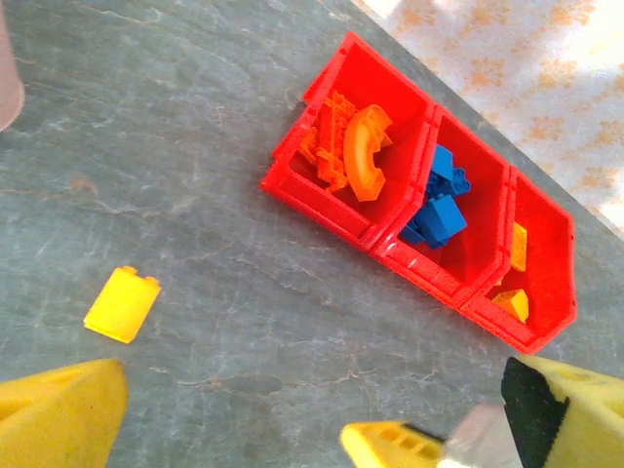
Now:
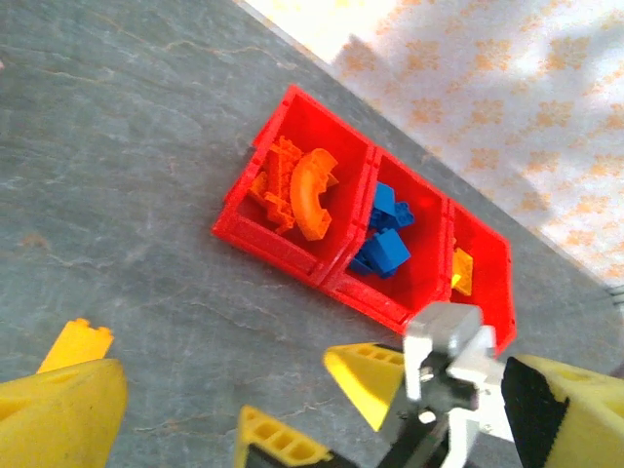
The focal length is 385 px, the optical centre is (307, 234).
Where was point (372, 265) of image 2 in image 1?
[425, 233]
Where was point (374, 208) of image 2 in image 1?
[432, 171]
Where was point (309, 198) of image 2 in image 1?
[363, 156]
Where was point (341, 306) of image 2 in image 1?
[390, 274]
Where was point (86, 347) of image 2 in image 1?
[133, 296]
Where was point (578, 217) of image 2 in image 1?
out of view
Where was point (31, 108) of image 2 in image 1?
[79, 48]
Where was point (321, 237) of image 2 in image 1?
[374, 198]
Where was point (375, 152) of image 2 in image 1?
[435, 111]
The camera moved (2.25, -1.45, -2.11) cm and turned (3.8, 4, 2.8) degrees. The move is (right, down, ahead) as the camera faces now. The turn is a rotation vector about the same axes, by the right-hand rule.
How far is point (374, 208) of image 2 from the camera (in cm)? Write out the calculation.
In image 1: (432, 171)
Lens distortion: small
Without the rotation = (432, 171) rotated by (-3.8, -4, -2.8) degrees = (399, 193)
Shift in x = 399 - 374 = 25 px
Pixels from centre = 399 - 307 = 92 px
Depth = (focal length * move right - pixels from centre * move ahead) / shift = (385 * 2.25 - 92 * (-2.11)) / 25 = (866.25 - (-194.12)) / 25 = 1060.37 / 25 = 42.4 cm
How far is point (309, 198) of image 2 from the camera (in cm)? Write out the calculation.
In image 1: (363, 156)
Lens distortion: small
Without the rotation = (363, 156) rotated by (-3.8, -4, -2.8) degrees = (332, 181)
Shift in x = 332 - 309 = 23 px
Pixels from centre = 332 - 307 = 25 px
Depth = (focal length * move right - pixels from centre * move ahead) / shift = (385 * 2.25 - 25 * (-2.11)) / 23 = (866.25 - (-52.75)) / 23 = 919 / 23 = 40.0 cm
